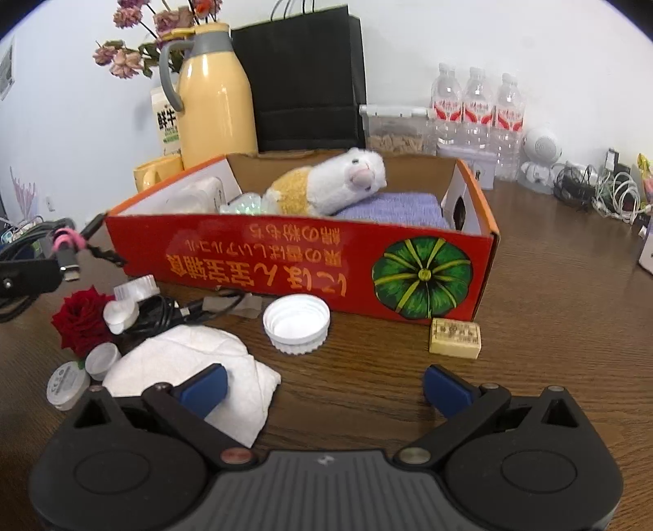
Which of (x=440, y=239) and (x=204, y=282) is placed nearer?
(x=440, y=239)

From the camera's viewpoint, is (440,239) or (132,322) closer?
(440,239)

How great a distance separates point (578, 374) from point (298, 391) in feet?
0.593

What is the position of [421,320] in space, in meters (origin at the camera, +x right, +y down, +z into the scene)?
(0.060, 0.017, 0.187)

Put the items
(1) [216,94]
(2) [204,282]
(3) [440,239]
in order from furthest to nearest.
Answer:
1. (1) [216,94]
2. (2) [204,282]
3. (3) [440,239]

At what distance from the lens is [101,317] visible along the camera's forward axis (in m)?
0.174

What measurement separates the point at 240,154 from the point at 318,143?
17.7 cm

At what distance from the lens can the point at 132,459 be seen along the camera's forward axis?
0.046 m

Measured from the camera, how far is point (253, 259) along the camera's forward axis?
19.8 cm

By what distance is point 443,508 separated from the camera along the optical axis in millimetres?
40

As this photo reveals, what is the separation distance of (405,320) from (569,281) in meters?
0.189

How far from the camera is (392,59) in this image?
1.498ft

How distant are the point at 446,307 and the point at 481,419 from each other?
0.375 ft

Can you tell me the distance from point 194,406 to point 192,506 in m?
0.064

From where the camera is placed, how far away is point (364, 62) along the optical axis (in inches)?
18.71

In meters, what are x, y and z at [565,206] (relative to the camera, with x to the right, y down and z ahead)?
(0.431, -0.160, 0.406)

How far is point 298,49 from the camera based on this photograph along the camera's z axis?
1.336ft

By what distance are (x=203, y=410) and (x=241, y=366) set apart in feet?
0.181

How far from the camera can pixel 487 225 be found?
0.153 m

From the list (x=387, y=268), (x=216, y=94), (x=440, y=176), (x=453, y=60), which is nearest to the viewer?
(x=387, y=268)

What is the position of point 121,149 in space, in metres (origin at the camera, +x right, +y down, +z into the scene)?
(-0.680, -0.477, 0.745)

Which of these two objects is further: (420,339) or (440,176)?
(440,176)

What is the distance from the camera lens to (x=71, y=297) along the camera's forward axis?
171mm
